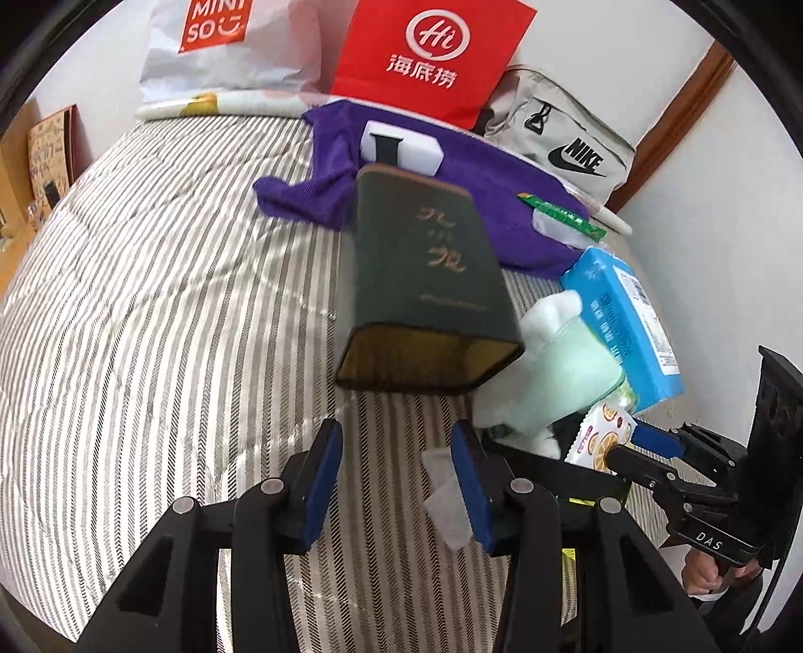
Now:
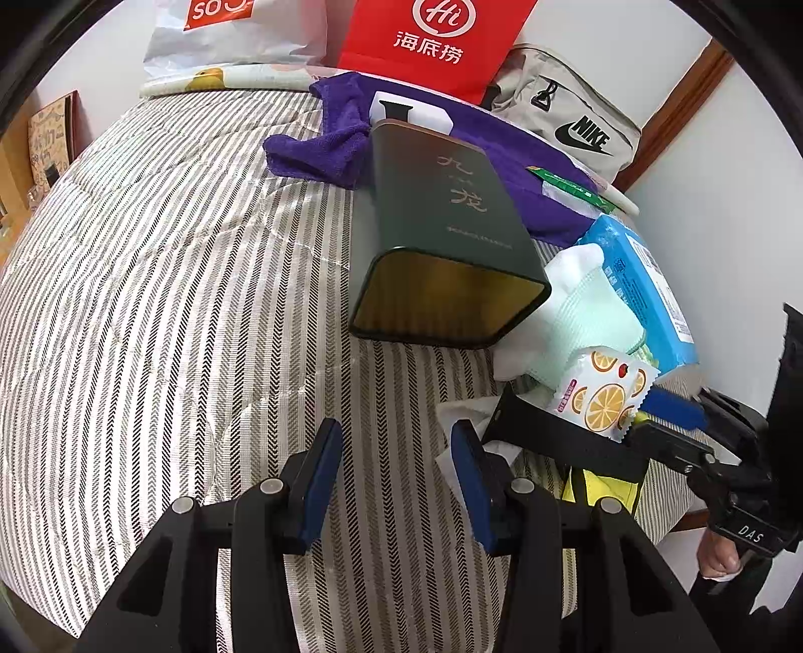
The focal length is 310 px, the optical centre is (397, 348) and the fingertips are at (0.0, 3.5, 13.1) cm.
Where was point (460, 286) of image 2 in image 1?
[436, 349]
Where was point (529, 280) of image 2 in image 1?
[502, 341]
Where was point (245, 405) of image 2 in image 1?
[240, 451]
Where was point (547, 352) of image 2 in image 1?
[523, 400]
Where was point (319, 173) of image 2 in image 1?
[308, 215]
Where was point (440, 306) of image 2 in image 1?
[419, 362]
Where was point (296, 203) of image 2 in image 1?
[285, 248]
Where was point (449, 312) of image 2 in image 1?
[429, 366]
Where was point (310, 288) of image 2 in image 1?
[299, 339]
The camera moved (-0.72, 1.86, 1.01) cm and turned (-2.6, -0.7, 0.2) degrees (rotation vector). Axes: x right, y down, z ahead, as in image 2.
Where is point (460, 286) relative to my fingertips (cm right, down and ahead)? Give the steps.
In image 1: (436, 349)
Lens distortion: small
Corrected for the turn = (436, 349) rotated by (2.6, 0.7, -0.2) degrees = (440, 335)
Shift in y = 335 - 286 = 49 px
Pixels from centre = 335 - 348 = -13 px
Depth = (focal length × move down - pixels from centre × move ahead) / shift = (310 × 1.86 - (-13) × 1.01) / 49 = (576.6 - (-13.13)) / 49 = 589.73 / 49 = 12.0 cm
Right of the camera = (x - centre x) × depth / focal length = (460 - 397) × 12.0 / 310 = 2.4 cm
Down from the camera = (y - centre y) × depth / focal length = (286 - 348) × 12.0 / 310 = -2.4 cm
Offset = (right, down, depth) - fingertips = (2.4, -2.4, 12.0) - (0.0, 3.5, 13.1) = (2.4, -5.9, -1.1) cm
Between the fingers? no
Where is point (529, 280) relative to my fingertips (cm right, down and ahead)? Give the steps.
In image 1: (502, 341)
Lens distortion: too large to triangulate
Depth by eye ≈ 11.4 cm
Right of the camera ≈ 5.3 cm
Down from the camera ≈ -2.8 cm
Offset = (right, down, depth) - fingertips = (5.3, -2.8, 11.4) - (0.0, 3.5, 13.1) = (5.3, -6.3, -1.7) cm
Between the fingers? no
